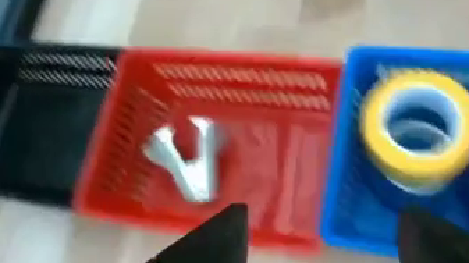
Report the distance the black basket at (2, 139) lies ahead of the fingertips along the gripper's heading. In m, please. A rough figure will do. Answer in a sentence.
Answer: The gripper's remaining advance to be level with the black basket at (2, 139) is 0.25 m.
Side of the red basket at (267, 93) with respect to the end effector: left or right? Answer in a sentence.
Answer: In this image, the red basket at (267, 93) sits on the gripper's left.
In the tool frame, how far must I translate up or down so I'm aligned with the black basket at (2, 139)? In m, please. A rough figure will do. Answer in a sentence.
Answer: The up/down offset of the black basket at (2, 139) from the tool axis, in the gripper frame, is 0.07 m down.
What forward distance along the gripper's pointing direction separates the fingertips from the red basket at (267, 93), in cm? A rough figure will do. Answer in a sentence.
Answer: Only counting the approach direction, the red basket at (267, 93) is forward of the fingertip plane by 21 cm.
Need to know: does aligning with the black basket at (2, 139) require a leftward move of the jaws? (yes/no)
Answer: yes
